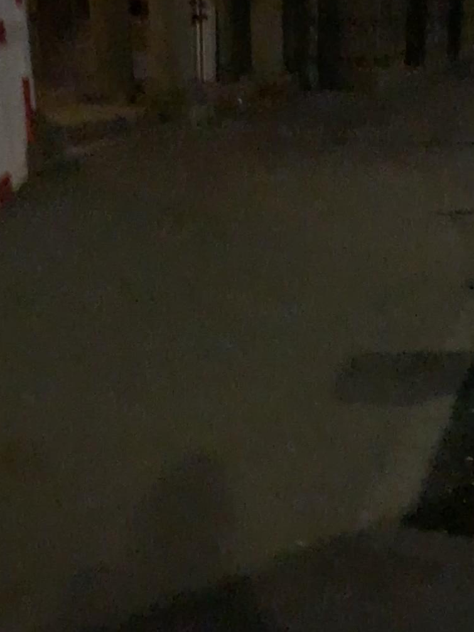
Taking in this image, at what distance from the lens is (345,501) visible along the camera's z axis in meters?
2.92

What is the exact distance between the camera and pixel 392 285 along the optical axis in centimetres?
478

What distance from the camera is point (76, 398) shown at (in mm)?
3585

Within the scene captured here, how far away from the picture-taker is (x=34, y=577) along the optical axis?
2.57 m

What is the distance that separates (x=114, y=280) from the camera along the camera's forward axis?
191 inches

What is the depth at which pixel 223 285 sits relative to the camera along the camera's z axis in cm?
479

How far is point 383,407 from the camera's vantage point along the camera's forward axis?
3532 mm

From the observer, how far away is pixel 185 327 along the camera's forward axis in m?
4.25

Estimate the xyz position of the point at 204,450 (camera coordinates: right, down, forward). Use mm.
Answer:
(-101, 423, 3203)

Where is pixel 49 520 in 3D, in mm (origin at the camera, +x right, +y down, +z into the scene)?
(-513, 560, 2822)

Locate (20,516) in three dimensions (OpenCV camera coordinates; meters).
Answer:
(-0.60, 0.55, 2.85)

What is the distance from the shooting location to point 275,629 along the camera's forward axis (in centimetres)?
234
